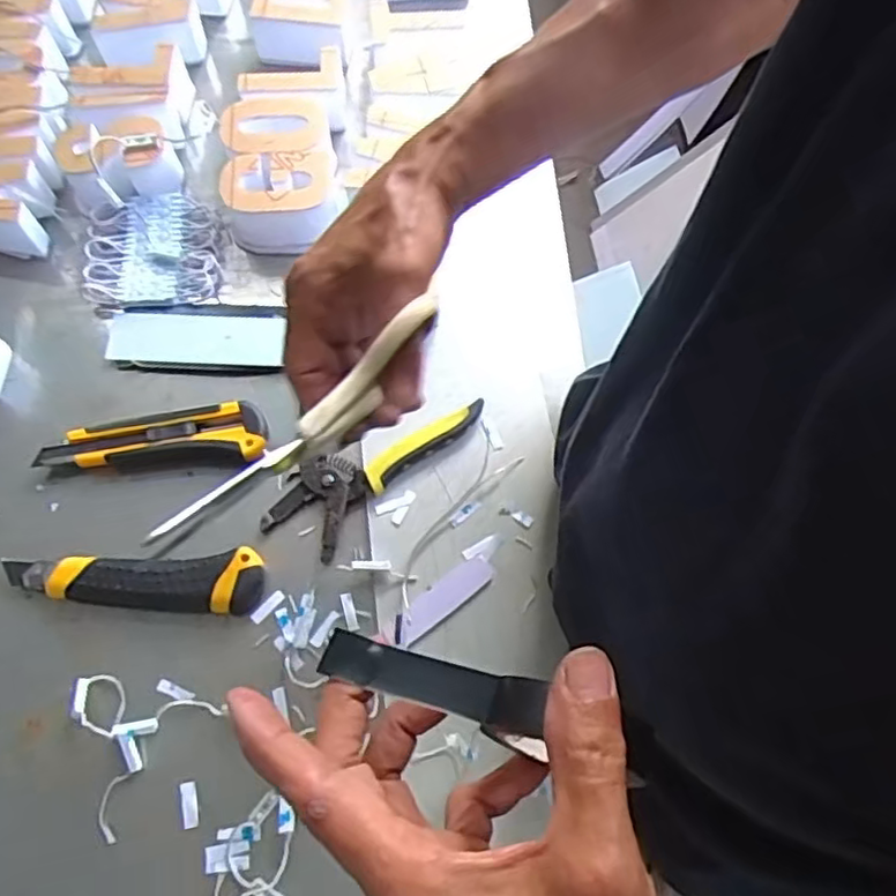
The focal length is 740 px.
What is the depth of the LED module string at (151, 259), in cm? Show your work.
Opposite edges: (82, 253), (222, 253)
Actual size across the view ~ 11.0 cm
Size in pixels = 222 - 82 = 140 px
Depth = focal length * actual size / size in pixels = 740 * 11.0 / 140 = 58.1 cm
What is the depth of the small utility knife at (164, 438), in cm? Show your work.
Opposite edges: (40, 449), (267, 440)
Actual size across the view ~ 16.1 cm
Size in pixels = sqrt((267 - 40)**2 + (449 - 440)**2) = 227 px
Depth = focal length * actual size / size in pixels = 740 * 16.1 / 227 = 52.5 cm
